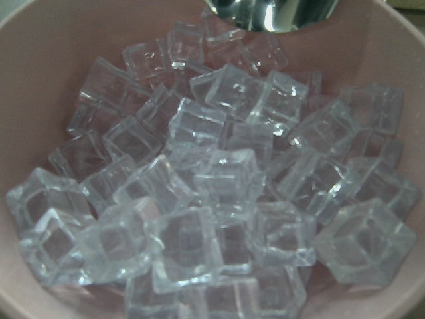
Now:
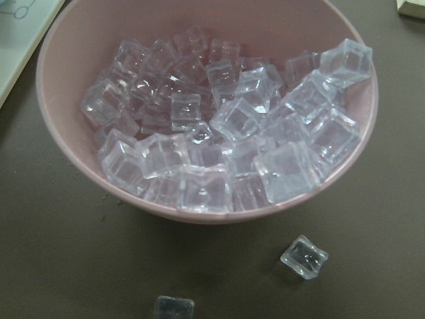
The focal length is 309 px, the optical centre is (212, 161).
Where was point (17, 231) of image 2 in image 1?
out of view
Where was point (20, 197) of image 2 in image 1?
out of view
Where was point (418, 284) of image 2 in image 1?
out of view
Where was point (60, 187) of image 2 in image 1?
out of view
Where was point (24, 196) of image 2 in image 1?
out of view
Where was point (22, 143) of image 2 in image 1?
out of view
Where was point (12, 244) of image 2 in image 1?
out of view
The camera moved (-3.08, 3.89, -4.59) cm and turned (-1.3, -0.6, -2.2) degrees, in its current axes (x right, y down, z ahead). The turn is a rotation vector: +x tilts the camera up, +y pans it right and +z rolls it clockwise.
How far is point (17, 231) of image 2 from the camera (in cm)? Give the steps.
In image 1: out of view, so can't triangulate
Depth by eye ~ 22.6 cm
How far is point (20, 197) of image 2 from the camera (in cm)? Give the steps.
In image 1: out of view, so can't triangulate
Depth by eye ~ 23.8 cm
